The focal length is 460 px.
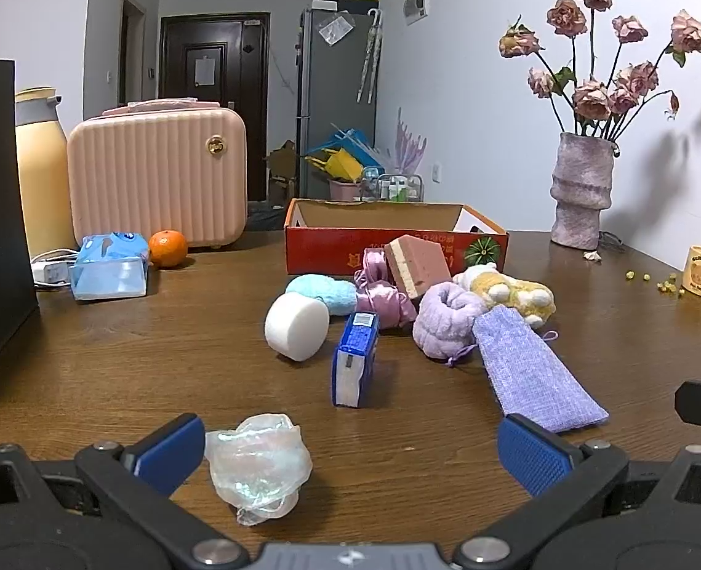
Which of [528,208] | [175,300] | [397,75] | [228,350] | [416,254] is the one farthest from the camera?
[397,75]

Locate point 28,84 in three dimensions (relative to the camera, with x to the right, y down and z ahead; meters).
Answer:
(-2.051, -1.307, 2.204)

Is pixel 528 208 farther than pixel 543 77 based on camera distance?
Yes

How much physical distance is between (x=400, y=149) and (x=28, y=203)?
7.864 ft

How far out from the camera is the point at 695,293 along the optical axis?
2.216 ft

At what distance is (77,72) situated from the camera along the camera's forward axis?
89.92 inches

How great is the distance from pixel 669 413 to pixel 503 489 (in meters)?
0.22

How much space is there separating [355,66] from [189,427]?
3.42 meters

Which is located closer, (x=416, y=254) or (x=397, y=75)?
(x=416, y=254)

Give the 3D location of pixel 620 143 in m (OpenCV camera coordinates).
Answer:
(0.682, -0.367, 0.984)

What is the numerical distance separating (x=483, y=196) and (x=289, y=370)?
5.117 ft

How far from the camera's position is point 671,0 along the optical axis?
71.4 cm

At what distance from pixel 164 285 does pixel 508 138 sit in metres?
1.39

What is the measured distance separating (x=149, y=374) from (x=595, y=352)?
47.4 centimetres

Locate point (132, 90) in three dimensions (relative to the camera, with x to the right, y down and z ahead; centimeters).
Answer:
(-204.6, -185.5, 371.9)

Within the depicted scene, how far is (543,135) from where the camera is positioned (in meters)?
1.35

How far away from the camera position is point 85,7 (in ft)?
7.01

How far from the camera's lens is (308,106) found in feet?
10.35

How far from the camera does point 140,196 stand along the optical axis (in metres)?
0.69

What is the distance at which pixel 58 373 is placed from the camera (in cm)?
38.2

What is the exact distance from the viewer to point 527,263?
776 millimetres

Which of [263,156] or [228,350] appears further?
[263,156]

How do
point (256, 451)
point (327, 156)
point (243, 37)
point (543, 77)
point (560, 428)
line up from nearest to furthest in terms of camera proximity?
1. point (256, 451)
2. point (560, 428)
3. point (543, 77)
4. point (327, 156)
5. point (243, 37)
